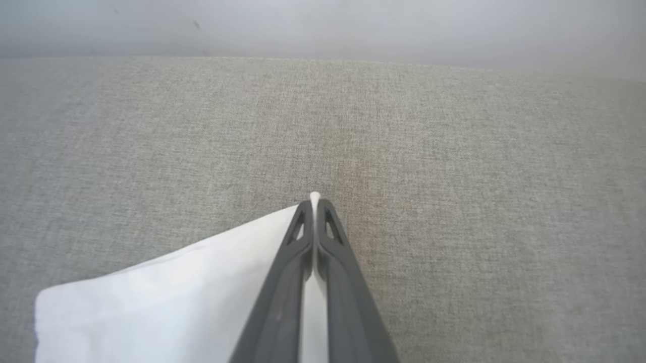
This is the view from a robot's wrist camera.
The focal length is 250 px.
What's nearer the camera in this picture, the spot at pixel <373, 226> or the spot at pixel <578, 82>?
Answer: The spot at pixel <373, 226>.
How far is the white sleeve at <166, 302> from me, looking through this camera?
Answer: 10.6 cm.
How far is the spot at pixel <130, 160> to the white sleeve at <166, 302>?
Answer: 7.1 cm.
What depth would a depth sensor at the camera report for the spot at pixel <538, 169>?
Answer: 11.3 cm.
Give an estimate of the distance between the spot at pixel <381, 241> and the spot at pixel <578, 82>.
Answer: 15.4 cm.
depth of the spot at pixel <555, 202>
Answer: 10.8 cm.
